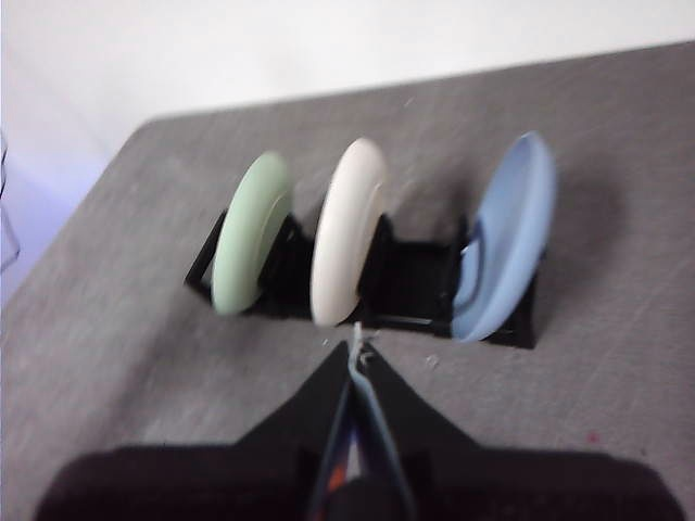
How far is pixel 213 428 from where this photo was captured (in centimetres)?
55.6

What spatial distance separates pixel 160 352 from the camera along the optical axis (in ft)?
2.153

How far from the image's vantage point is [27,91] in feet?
3.668

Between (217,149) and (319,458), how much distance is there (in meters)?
0.887

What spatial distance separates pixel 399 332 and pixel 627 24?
0.496 meters

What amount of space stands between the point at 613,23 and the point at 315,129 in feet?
1.474

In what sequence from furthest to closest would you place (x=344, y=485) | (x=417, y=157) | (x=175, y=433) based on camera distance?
(x=417, y=157), (x=175, y=433), (x=344, y=485)

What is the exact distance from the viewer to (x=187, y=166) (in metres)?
0.898

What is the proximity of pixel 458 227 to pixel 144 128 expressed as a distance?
0.813m

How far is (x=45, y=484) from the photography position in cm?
59.7

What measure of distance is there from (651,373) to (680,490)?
9.4 centimetres

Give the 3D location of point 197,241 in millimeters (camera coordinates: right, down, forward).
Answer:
(-247, -27, 763)

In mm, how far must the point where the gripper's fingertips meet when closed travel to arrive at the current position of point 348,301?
344

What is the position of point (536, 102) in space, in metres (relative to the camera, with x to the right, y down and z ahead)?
(0.243, -0.210, 0.660)

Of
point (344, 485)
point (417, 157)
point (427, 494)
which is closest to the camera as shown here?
point (427, 494)

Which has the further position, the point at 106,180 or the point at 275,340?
the point at 106,180

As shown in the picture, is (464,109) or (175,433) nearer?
(175,433)

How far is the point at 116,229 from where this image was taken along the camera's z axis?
0.863 m

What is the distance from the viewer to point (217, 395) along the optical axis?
580mm

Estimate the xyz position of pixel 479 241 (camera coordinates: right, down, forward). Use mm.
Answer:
(136, -19, 541)

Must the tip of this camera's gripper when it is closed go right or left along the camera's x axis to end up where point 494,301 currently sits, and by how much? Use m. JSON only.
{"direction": "right", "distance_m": 0.103}

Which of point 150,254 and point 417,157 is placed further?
point 150,254

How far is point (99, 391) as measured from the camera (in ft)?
2.146

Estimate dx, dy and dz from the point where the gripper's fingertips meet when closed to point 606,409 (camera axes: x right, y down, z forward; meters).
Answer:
(0.214, 0.104, 0.288)

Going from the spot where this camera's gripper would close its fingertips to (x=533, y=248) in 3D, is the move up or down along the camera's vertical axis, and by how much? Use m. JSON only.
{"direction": "up", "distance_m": 0.034}

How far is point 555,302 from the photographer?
1.617ft

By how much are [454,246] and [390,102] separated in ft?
1.208
